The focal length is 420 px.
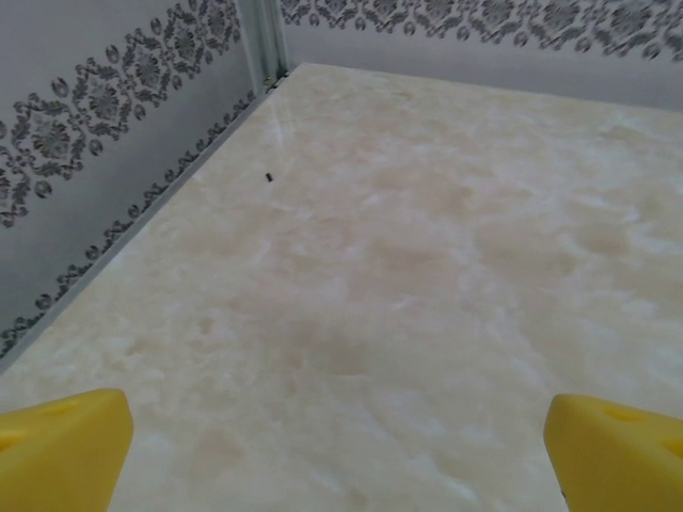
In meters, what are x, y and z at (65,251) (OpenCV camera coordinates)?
(-0.231, -0.007, 0.358)

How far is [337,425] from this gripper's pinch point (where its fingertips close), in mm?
159

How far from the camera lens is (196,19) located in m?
0.436

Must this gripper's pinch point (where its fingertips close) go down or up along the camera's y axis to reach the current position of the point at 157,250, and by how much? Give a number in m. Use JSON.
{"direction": "up", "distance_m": 0.042}

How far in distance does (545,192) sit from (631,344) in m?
0.140

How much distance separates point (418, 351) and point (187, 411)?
14.7cm

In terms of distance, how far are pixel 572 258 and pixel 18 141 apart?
415 millimetres

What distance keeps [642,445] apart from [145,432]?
0.252m

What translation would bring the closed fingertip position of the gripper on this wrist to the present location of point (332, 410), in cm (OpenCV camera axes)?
(-0.2, 5.4, 15.2)

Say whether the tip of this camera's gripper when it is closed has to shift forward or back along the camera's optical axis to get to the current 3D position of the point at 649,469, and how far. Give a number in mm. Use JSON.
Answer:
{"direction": "back", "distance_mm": 29}

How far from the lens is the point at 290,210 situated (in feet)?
1.167

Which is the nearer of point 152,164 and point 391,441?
point 391,441

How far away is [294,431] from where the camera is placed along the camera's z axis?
0.240 meters

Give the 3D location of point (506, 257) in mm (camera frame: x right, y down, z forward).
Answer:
(125, -2, 306)

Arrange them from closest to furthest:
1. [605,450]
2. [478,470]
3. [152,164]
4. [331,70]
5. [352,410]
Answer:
[605,450] < [478,470] < [352,410] < [152,164] < [331,70]

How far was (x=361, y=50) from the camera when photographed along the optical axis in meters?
0.508

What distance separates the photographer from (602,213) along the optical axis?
1.065 feet

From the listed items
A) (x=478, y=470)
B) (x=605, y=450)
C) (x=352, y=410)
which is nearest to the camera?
(x=605, y=450)

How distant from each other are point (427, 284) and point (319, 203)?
11.9 cm

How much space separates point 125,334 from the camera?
0.958ft

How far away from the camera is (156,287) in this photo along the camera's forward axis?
0.316 m

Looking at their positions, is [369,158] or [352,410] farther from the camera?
[369,158]

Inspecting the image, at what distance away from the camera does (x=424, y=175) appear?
37.0 cm

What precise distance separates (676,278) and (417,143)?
230 millimetres

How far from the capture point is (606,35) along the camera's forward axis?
1.316 feet

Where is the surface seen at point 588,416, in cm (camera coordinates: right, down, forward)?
(4.8, 3.0, 7.9)
